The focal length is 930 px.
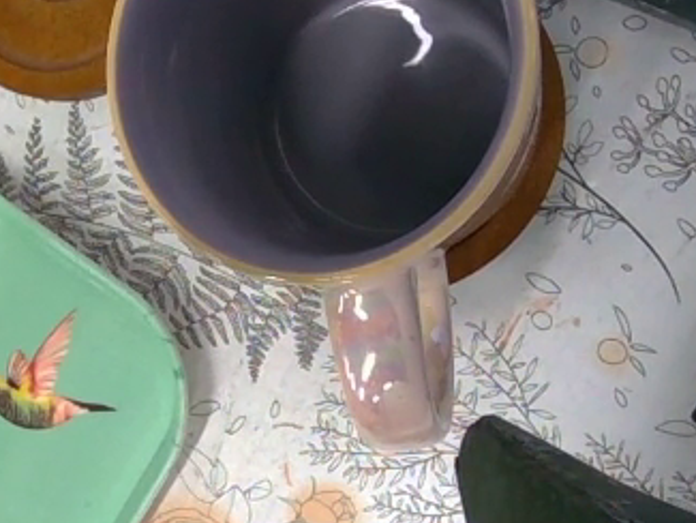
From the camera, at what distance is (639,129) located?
0.957ft

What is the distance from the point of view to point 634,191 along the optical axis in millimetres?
293

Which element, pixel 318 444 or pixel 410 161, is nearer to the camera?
pixel 410 161

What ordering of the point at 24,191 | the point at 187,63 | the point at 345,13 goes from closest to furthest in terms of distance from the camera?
1. the point at 187,63
2. the point at 345,13
3. the point at 24,191

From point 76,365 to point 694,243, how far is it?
20.8 cm

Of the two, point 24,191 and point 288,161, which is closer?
point 288,161

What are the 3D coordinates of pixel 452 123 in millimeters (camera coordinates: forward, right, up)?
(289, 30, 41)

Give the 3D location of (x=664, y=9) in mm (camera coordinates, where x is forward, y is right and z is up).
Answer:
(282, 87, 70)

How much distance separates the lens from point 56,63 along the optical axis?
0.32 metres

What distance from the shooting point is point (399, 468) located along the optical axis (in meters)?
0.31

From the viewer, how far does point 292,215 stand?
0.929 ft

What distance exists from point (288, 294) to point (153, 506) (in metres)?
0.10

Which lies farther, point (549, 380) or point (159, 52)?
point (549, 380)

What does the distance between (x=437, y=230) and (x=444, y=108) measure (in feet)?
0.38

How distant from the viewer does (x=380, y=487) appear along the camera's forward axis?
0.31 m

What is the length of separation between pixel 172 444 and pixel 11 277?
9.0 cm

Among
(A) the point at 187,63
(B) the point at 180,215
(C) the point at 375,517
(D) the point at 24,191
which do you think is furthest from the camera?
(D) the point at 24,191

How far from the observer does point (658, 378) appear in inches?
11.54

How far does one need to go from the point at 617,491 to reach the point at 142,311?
0.22 metres

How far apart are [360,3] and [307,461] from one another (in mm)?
150

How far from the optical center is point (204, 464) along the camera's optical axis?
32.5 cm

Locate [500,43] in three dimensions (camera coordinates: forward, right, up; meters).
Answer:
(0.280, 0.042, 0.062)

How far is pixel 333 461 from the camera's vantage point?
315 millimetres
